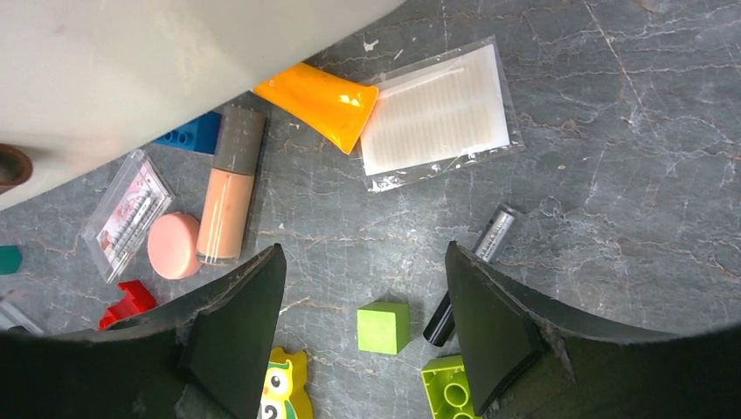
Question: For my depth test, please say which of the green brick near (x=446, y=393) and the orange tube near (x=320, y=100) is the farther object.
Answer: I think the orange tube.

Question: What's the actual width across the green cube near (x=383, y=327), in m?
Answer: Somewhere near 0.033 meters.

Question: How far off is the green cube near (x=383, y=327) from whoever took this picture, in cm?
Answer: Depth: 22.0 centimeters.

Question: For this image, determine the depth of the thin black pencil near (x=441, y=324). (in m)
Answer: Maybe 0.218 meters.

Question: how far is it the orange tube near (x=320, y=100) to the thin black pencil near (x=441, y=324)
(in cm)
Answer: Roughly 16.0 centimeters in a straight line.

